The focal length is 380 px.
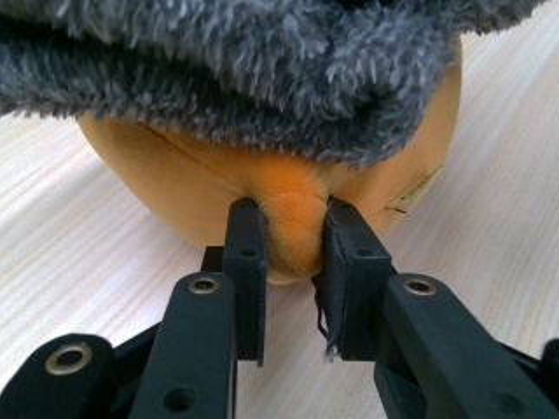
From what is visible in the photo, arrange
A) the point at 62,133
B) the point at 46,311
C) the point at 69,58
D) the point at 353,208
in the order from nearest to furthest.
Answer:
the point at 69,58 < the point at 353,208 < the point at 46,311 < the point at 62,133

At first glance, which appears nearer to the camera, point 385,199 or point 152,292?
point 385,199

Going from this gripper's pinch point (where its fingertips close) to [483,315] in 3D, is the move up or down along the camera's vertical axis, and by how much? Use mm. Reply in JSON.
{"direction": "down", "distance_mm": 32}

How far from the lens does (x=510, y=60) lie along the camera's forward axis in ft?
0.821

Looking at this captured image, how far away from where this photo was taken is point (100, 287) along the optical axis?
0.507ft

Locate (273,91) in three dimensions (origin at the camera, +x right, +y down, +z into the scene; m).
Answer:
(-0.001, -0.025, 0.079)

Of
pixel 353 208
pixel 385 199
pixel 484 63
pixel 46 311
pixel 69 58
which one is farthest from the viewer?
pixel 484 63

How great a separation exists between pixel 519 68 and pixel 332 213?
8.82 inches

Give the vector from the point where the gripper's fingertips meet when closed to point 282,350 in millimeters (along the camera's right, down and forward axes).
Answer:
(-2, 43, 23)

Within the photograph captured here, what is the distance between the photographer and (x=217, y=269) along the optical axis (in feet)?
0.269

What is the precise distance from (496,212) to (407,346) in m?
0.136

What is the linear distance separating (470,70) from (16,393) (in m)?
0.274

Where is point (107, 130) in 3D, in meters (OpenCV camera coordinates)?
(-0.045, -0.021, 0.096)

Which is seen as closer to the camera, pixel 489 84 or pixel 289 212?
pixel 289 212

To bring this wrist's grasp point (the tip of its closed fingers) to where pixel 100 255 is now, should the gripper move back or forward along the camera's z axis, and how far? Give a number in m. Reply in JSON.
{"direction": "forward", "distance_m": 0.050}

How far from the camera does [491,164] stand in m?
0.192

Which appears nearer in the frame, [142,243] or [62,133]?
[142,243]

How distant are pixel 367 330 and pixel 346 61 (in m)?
0.055

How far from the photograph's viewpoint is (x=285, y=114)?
8.7cm

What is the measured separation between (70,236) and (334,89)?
5.81 inches

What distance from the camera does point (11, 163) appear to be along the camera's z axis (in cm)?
20.5

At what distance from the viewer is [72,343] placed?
59 millimetres

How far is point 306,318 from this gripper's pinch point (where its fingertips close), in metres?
0.046

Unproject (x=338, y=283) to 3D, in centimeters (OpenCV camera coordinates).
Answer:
(1.2, 1.6, 8.2)

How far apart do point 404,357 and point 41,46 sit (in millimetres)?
91

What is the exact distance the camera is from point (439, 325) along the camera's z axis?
62mm

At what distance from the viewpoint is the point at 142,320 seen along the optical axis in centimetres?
14.5
